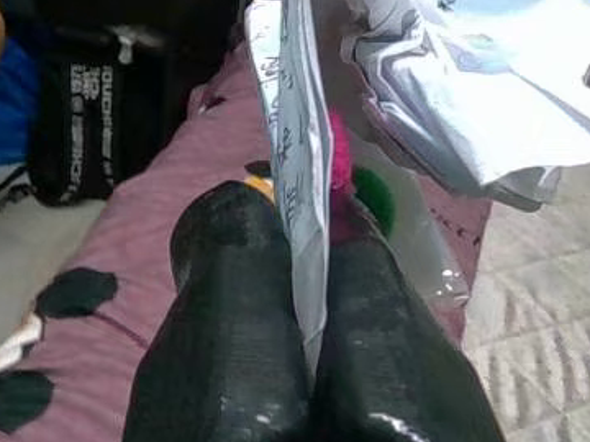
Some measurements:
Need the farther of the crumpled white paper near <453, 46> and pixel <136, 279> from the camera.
pixel <136, 279>
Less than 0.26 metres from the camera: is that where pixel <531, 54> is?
yes
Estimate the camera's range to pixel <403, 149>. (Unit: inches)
4.3 inches
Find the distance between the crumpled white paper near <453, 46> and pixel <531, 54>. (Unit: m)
0.012 metres
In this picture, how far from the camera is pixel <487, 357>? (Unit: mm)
703 millimetres
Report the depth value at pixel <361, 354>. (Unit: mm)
62 millimetres
